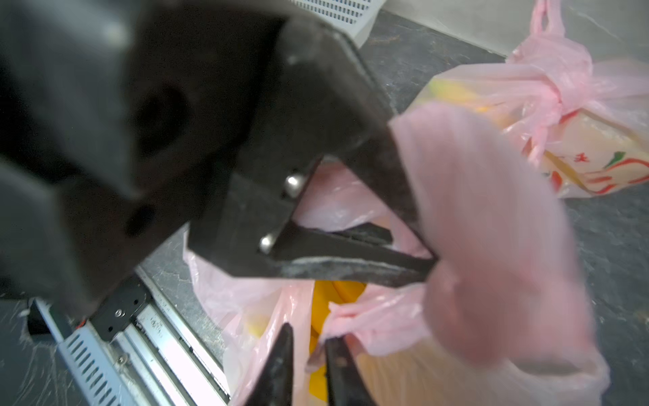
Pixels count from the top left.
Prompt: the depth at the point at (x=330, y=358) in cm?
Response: ~6 centimetres

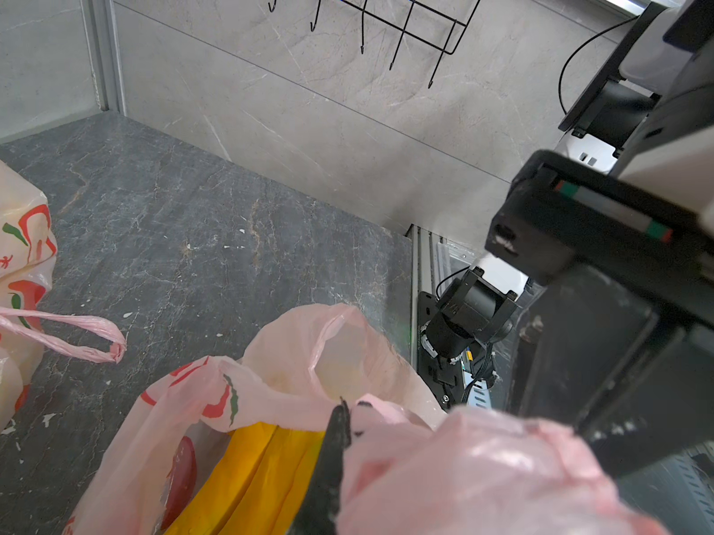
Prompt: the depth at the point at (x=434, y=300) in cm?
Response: ~56 centimetres

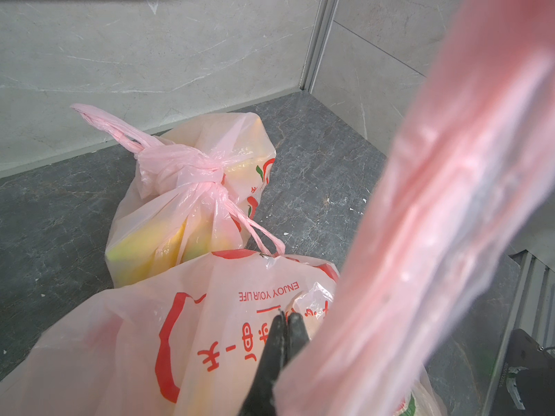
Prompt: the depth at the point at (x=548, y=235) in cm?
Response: ~49 centimetres

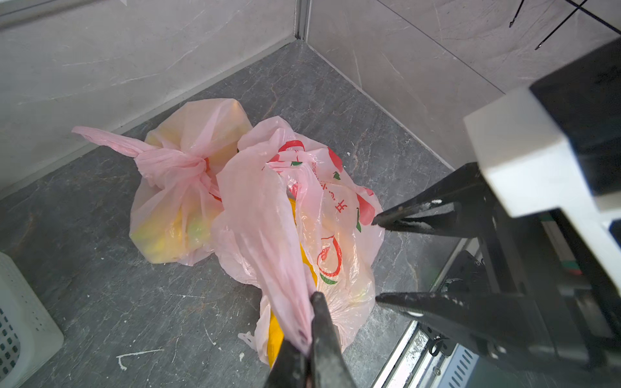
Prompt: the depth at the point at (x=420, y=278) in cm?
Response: ~47 centimetres

